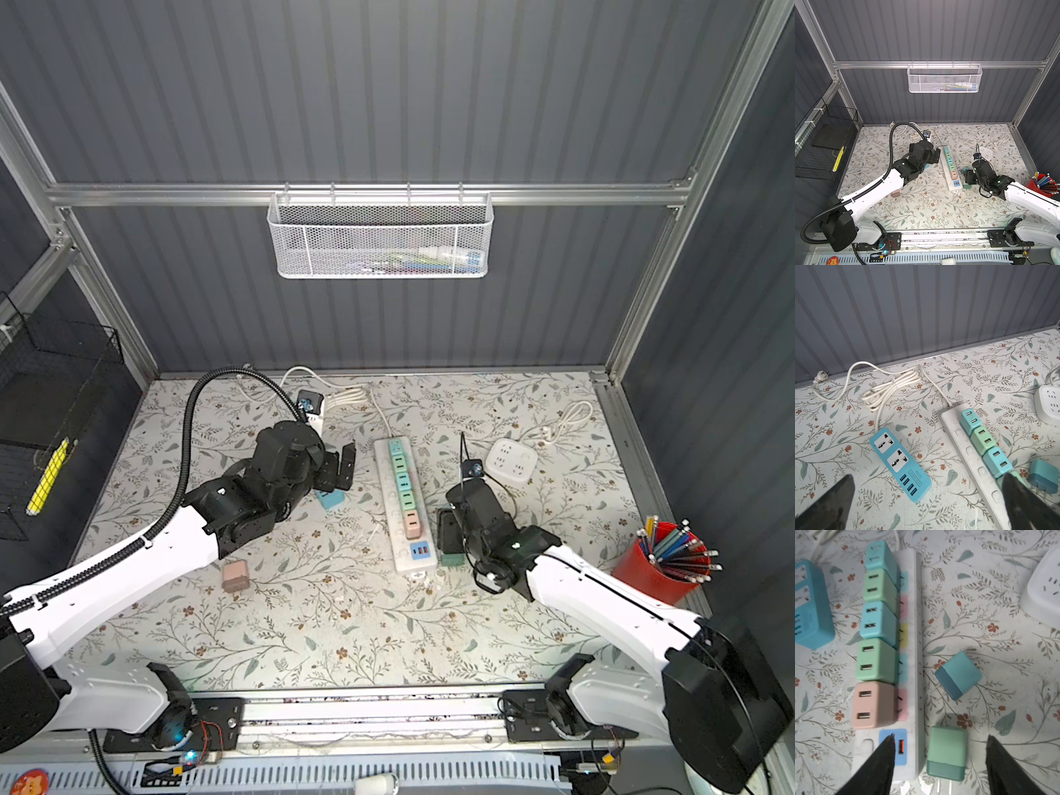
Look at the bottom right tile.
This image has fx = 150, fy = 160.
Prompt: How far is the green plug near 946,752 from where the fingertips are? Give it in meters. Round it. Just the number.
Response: 0.08

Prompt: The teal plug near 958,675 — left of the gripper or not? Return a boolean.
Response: false

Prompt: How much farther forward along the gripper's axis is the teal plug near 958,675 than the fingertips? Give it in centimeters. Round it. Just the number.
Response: 9

